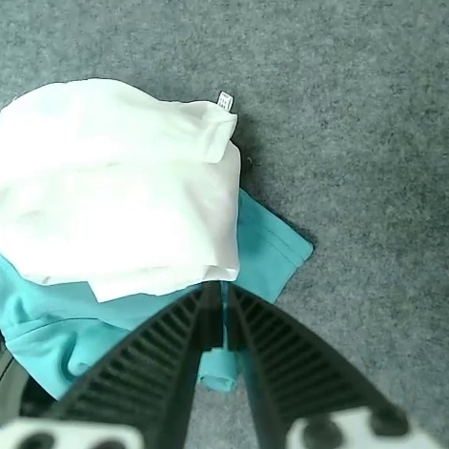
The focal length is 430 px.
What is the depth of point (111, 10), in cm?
29.8
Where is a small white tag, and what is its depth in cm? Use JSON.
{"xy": [225, 100], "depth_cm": 28.3}
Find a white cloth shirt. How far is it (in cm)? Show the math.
Pixel: (105, 186)
Endpoints: (101, 300), (103, 79)
Apparent size = √((103 − 101)² + (300 − 79)²) = 221 px
True size ≈ 12.2 cm
Depth = focal length × true size / apparent size = 430 × 12.2 / 221 = 23.7 cm
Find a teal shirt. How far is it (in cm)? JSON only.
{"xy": [55, 327], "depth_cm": 24.8}
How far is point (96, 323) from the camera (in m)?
0.253
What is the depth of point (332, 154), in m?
0.280
